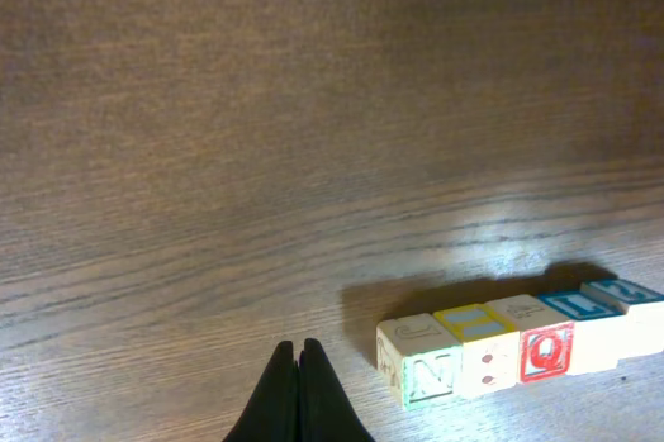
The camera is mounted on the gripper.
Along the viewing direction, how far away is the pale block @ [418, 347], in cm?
18.6 cm
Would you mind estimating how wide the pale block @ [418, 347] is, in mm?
41 mm
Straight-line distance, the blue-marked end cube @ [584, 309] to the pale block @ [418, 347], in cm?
9.8 cm
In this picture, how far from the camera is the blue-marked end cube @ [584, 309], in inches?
8.3 in
